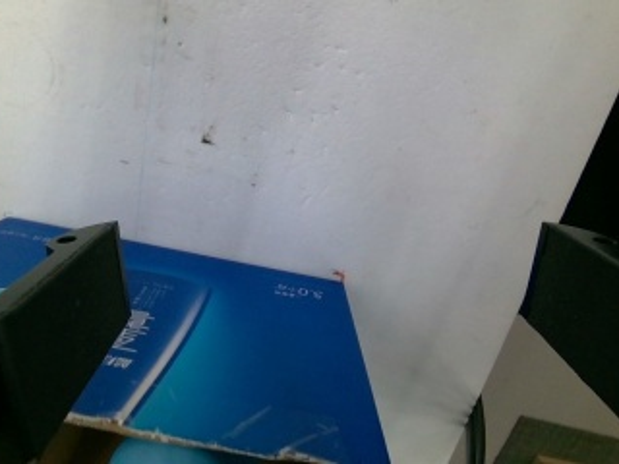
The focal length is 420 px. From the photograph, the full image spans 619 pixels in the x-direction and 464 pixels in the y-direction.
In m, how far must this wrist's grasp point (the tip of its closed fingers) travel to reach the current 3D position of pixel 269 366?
0.11

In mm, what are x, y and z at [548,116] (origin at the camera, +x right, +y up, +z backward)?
(158, 77, -286)

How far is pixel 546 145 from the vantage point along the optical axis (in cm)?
29.2

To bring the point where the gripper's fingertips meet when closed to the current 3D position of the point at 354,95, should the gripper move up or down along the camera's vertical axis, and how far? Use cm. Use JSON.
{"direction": "up", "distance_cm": 9.0}

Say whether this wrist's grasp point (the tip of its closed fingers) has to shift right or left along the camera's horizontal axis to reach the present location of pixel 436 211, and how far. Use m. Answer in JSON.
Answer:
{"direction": "right", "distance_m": 0.085}

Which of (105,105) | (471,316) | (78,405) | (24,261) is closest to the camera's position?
(78,405)

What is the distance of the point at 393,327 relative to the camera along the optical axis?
33.3 centimetres

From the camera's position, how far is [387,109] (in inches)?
10.88

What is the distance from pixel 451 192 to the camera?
299 millimetres

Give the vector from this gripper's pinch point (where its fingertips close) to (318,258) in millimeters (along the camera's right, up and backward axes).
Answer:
(2, -17, -197)

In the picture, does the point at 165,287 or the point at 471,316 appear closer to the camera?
the point at 165,287

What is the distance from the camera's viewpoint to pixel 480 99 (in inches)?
10.97

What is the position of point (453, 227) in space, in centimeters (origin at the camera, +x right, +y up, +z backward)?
(10.3, 0.3, -30.8)

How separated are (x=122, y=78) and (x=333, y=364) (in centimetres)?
21.4

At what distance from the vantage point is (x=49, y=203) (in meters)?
0.28

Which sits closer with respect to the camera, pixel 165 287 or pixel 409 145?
pixel 165 287

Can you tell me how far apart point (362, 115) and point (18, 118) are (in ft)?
0.73

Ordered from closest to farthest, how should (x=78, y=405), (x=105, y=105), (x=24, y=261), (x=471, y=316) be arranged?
(x=78, y=405) → (x=24, y=261) → (x=105, y=105) → (x=471, y=316)

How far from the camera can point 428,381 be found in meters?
0.35

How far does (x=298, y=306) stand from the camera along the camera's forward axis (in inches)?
10.39

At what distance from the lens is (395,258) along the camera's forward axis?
0.31 meters

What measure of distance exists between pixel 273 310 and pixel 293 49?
0.529 ft

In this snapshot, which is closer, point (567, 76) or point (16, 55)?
point (16, 55)

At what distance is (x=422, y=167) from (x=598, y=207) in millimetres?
201

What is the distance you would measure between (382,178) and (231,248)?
0.384 feet

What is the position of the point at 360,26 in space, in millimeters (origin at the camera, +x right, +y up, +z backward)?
(31, 126, -258)

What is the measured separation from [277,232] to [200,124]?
0.297 feet
